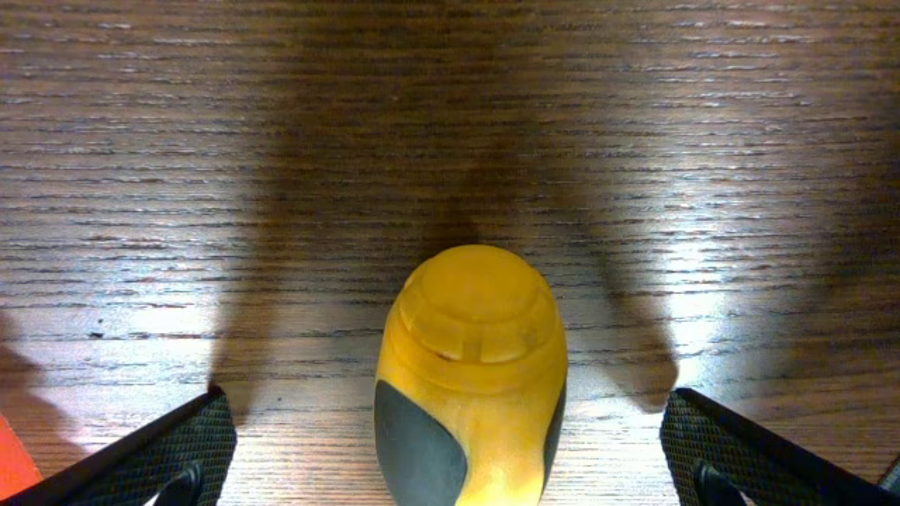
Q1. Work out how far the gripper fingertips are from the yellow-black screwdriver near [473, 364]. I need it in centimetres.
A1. Roughly 4.4 centimetres.

